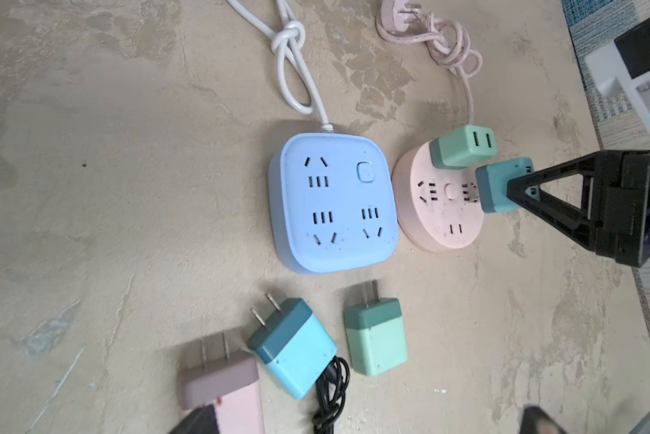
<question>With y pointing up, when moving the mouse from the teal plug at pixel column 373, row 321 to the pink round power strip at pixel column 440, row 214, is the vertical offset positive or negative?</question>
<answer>positive</answer>
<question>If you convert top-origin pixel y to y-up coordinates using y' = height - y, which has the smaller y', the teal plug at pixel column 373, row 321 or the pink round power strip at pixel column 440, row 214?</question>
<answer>the teal plug</answer>
